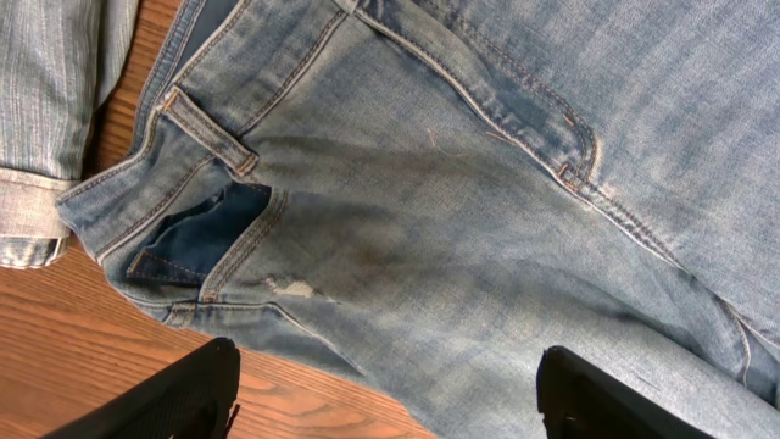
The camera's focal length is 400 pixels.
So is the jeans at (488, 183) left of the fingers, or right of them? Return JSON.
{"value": "right"}
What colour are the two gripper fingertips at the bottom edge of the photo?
Black
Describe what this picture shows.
A pair of faded blue jeans lies spread on a brown wood-grain surface, with a rolled-up denim cuff at the left and two black gripper fingers at the bottom.
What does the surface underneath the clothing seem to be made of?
Wood
